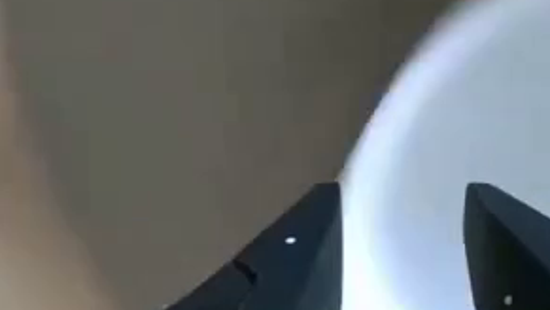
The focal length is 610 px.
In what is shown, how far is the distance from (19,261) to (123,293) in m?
0.037

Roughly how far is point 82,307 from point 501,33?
168 mm

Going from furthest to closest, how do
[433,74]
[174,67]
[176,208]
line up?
[176,208] > [174,67] > [433,74]

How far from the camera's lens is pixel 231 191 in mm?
194

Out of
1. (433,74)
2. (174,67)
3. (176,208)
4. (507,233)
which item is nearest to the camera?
(507,233)

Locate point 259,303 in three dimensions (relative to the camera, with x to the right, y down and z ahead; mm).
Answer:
(-1, 15, 66)

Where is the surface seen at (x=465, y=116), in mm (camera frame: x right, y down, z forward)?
(52, -10, 161)

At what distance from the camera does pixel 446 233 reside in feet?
0.577

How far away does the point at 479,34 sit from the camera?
5.94 inches

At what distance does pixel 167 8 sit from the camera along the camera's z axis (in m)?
0.173

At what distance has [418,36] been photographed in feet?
0.532

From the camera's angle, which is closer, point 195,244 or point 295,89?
point 295,89

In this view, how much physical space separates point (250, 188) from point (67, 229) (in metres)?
0.065

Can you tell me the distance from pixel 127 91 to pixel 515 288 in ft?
0.442

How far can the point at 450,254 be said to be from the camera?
178 millimetres

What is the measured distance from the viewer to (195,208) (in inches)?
7.84

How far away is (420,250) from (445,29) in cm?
6.5

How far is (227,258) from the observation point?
20.5 cm

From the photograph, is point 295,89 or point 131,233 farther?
point 131,233

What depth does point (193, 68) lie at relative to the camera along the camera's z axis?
179 millimetres

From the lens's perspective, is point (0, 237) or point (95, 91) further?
point (0, 237)

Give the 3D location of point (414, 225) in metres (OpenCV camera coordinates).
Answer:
(0.041, 0.020, 0.176)

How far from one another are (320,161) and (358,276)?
0.037 m
